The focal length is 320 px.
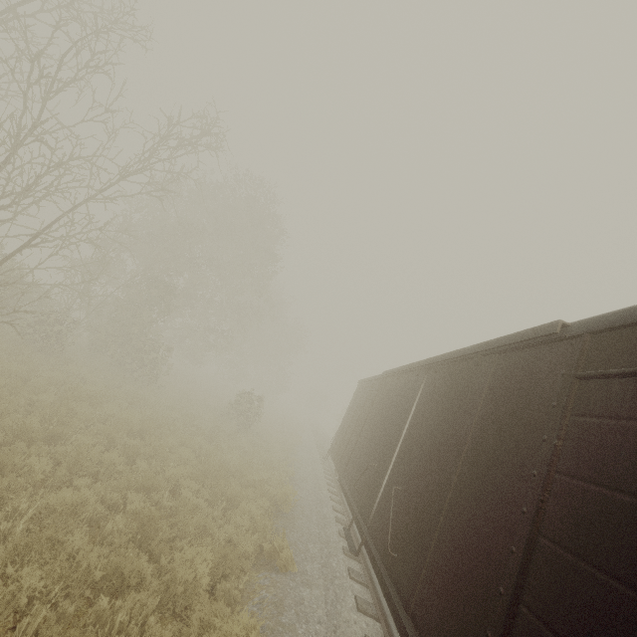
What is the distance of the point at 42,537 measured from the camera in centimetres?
409

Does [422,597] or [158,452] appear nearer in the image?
[422,597]

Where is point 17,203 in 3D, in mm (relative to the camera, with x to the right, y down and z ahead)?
(-7777, -2969, 8227)

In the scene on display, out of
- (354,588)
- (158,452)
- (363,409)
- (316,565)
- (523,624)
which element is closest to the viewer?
(523,624)

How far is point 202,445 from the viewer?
12.2 metres

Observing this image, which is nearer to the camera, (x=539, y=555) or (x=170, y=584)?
(x=539, y=555)

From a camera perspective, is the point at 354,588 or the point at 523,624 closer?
the point at 523,624

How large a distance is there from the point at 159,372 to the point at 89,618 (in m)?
14.4

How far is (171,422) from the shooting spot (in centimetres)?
1312

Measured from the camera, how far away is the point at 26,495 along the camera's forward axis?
5.08 meters

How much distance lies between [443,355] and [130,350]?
1760 cm

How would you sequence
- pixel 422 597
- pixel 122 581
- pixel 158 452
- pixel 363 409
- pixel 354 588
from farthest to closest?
pixel 363 409
pixel 158 452
pixel 354 588
pixel 122 581
pixel 422 597

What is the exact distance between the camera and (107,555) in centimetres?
517

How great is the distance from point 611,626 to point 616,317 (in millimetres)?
2207

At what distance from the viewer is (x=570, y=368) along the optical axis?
306 centimetres

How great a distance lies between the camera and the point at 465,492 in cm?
374

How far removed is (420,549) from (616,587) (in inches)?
99.5

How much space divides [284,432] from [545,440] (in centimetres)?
2234

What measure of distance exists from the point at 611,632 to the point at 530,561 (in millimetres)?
698

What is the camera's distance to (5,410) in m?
7.18

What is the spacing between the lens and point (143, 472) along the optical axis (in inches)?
308

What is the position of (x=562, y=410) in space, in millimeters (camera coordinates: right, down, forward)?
(2203, 830, 2871)
